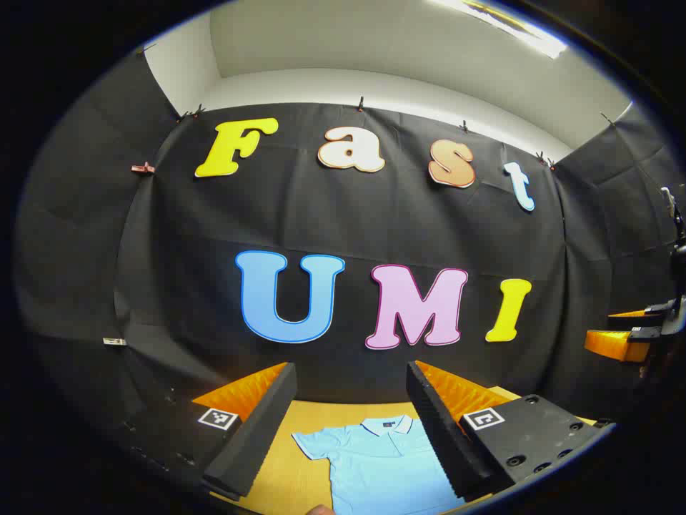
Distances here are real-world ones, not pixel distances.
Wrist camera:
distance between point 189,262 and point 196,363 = 16.2in
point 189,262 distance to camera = 24.8in
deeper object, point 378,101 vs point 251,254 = point 378,101
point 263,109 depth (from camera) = 27.6in
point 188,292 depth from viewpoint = 24.7in
